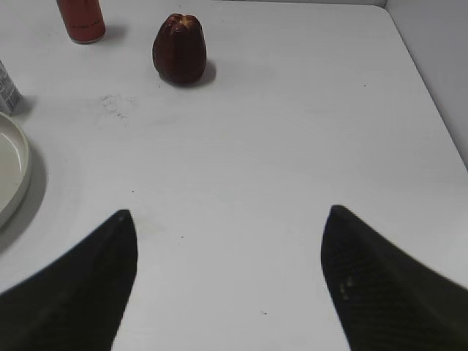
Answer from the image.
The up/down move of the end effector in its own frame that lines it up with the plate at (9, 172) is 88 mm down.
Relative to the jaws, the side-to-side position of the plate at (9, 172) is 223 mm to the left.
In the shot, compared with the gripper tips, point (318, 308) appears lower.
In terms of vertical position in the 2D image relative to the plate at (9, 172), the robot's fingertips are further down.
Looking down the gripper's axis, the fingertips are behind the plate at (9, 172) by 238 mm.
